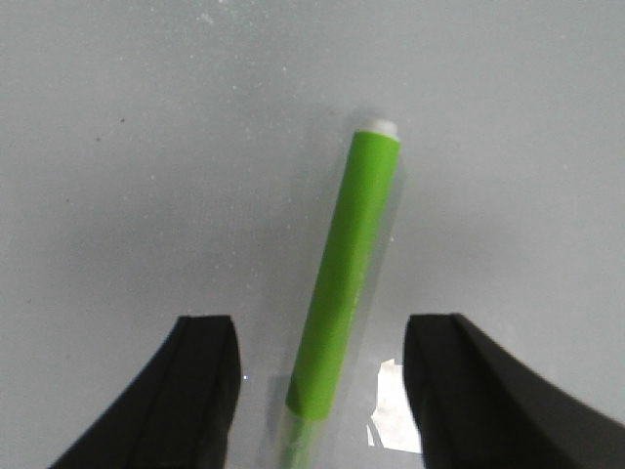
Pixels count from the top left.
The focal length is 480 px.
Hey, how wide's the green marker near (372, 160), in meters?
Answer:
Around 0.014 meters, I'd say.
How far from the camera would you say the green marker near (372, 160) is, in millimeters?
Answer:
Looks like 150 millimeters.
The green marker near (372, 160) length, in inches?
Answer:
4.6 inches, roughly.
